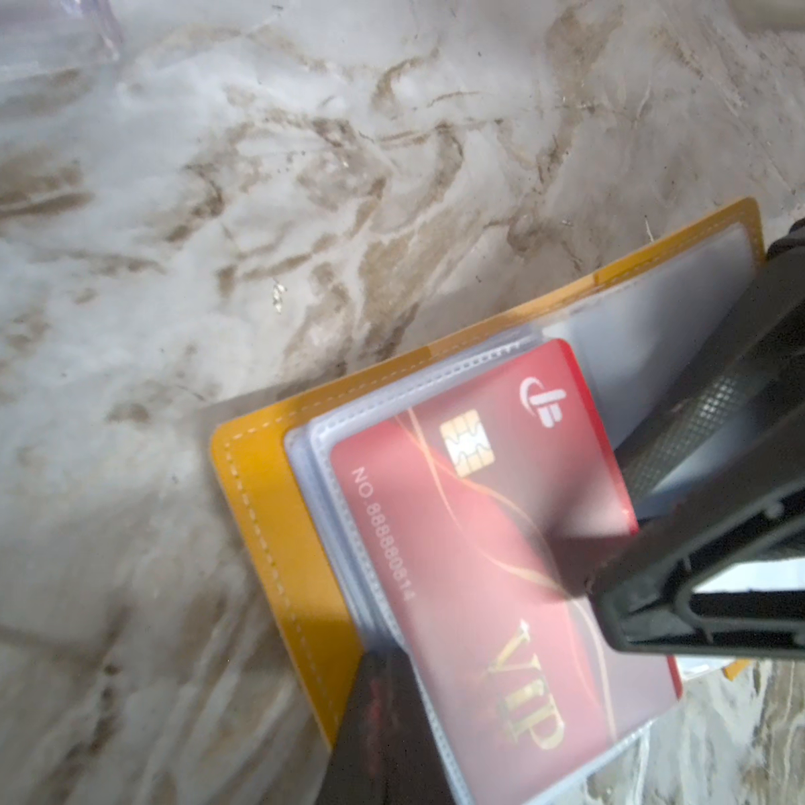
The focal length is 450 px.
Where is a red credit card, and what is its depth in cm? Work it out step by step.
Pixel: (482, 484)
Edge pixels: (445, 391), (594, 759)
Size in pixels = √((594 − 445)² + (759 − 391)²) = 397 px
Physical size ≈ 8.0 cm
Depth = focal length × physical size ÷ size in pixels = 450 × 8.0 ÷ 397 = 9.1 cm
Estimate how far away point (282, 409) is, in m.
0.090
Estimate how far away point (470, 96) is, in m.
0.138
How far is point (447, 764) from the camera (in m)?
0.089
